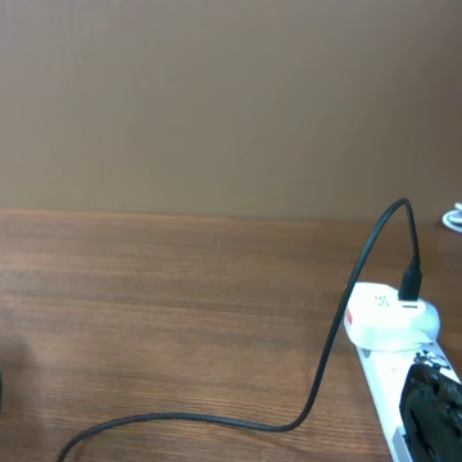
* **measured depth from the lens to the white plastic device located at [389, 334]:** 32.8 cm
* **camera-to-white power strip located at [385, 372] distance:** 31.9 cm
